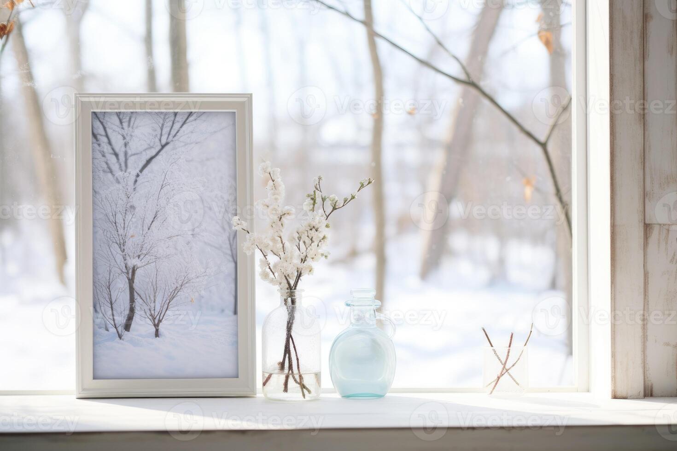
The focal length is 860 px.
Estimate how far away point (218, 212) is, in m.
1.094
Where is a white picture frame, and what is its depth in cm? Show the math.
Pixel: (87, 248)
Opposite edges: (156, 94), (164, 396)
Size in the image = √((164 − 156)² + (396 − 94)²) = 302 px
Physical size ≈ 37.9 cm
Depth = focal length × physical size ÷ size in the image = 860 × 37.9 ÷ 302 = 107.9 cm
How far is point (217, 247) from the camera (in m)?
1.093
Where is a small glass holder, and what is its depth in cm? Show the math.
Pixel: (505, 371)
Opposite edges: (504, 397), (506, 347)
Size in the image = √((506 − 504)² + (397 − 347)²) = 50 px
Physical size ≈ 6.3 cm
Depth = focal length × physical size ÷ size in the image = 860 × 6.3 ÷ 50 = 108.4 cm
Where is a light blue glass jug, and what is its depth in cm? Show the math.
Pixel: (363, 351)
Opposite edges: (360, 397), (367, 289)
Size in the image = √((367 − 360)² + (397 − 289)²) = 108 px
Physical size ≈ 13.3 cm
Depth = focal length × physical size ÷ size in the image = 860 × 13.3 ÷ 108 = 105.9 cm
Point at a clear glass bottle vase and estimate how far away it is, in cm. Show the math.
Pixel: (291, 350)
Opposite edges: (289, 291), (291, 400)
Size in the image = √((291 − 289)² + (400 − 291)²) = 109 px
Physical size ≈ 13.5 cm
Depth = focal length × physical size ÷ size in the image = 860 × 13.5 ÷ 109 = 106.5 cm
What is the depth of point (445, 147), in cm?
113.9
